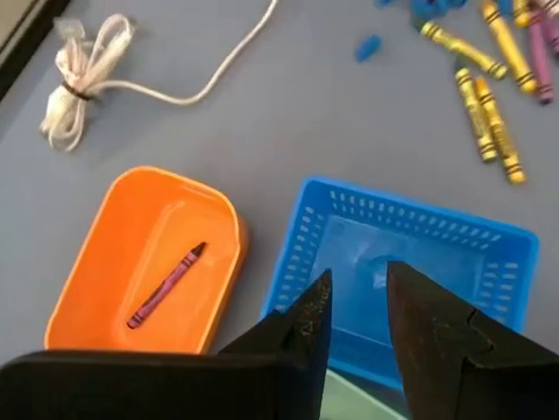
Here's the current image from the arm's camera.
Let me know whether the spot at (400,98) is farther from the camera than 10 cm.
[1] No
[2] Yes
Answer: 2
